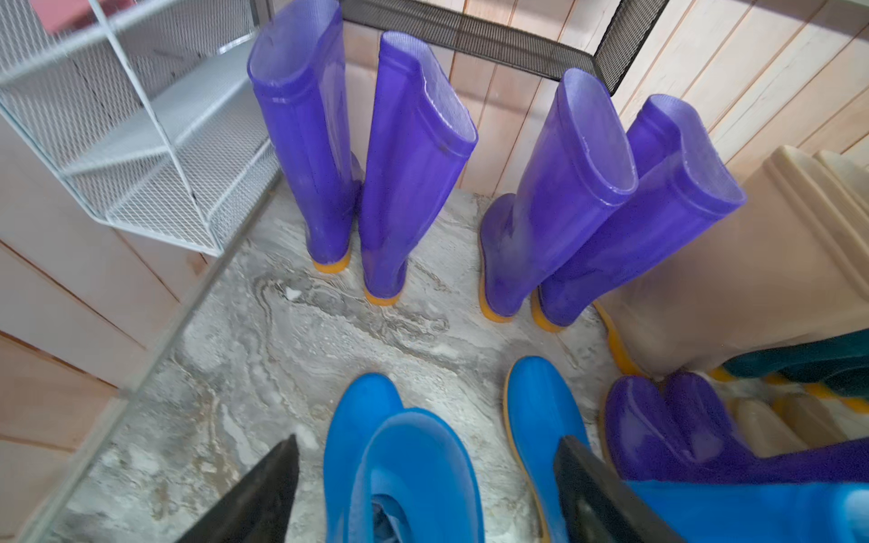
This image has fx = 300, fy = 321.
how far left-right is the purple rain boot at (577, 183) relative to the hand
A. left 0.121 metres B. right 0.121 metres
B.
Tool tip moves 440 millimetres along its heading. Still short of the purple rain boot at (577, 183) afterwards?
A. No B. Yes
A.
